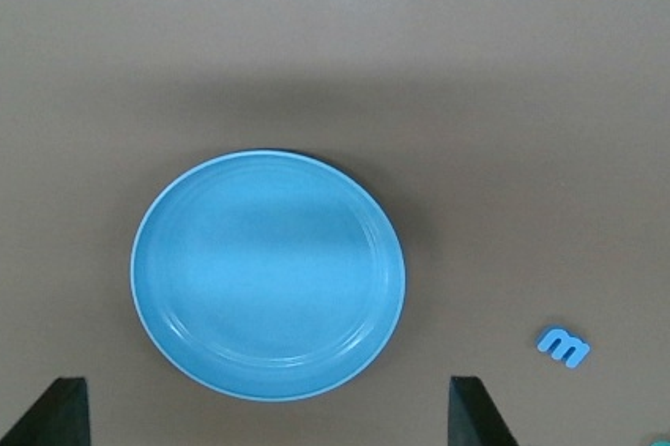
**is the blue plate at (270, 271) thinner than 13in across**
Yes.

